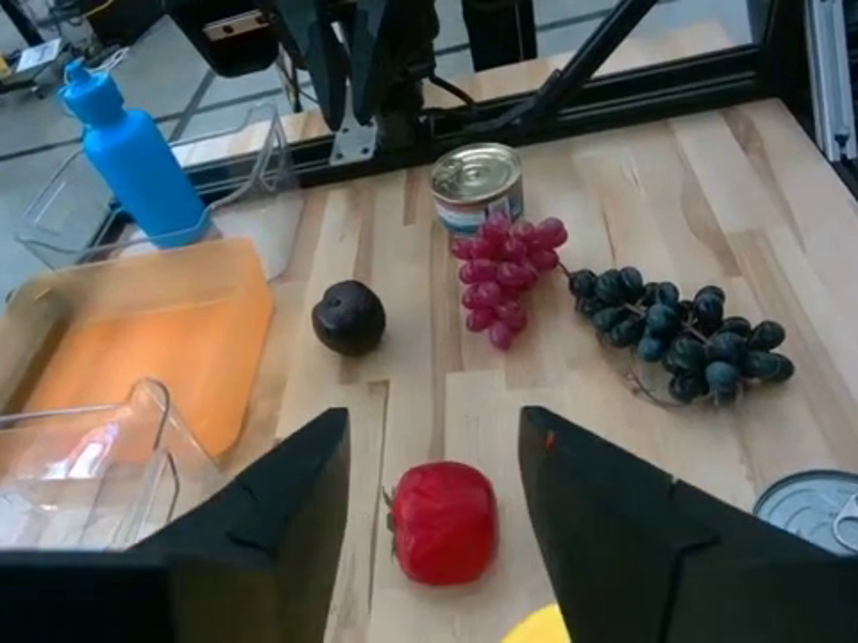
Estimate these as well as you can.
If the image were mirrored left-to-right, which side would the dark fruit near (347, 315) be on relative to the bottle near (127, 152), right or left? left
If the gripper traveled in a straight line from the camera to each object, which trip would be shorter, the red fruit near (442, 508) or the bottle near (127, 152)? the red fruit
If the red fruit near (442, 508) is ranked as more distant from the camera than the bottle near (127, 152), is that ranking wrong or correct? wrong
